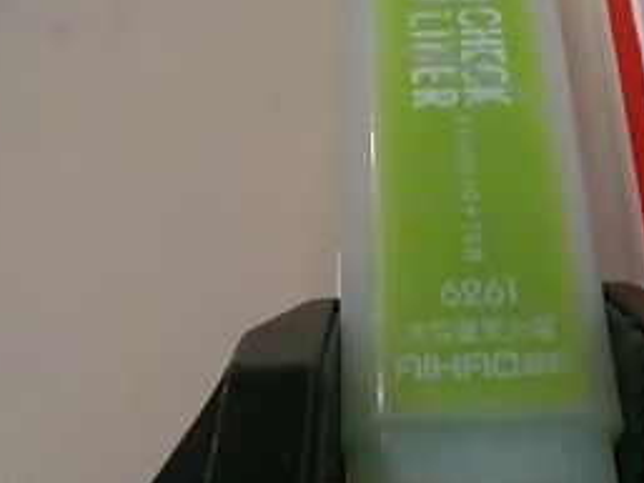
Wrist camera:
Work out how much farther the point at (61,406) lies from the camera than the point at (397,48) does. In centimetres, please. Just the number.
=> 3.0
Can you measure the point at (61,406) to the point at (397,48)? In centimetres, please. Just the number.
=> 6.7
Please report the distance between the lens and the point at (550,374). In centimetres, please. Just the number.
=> 8.2
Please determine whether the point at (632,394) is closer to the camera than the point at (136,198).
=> yes
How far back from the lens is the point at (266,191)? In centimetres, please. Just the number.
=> 15.3
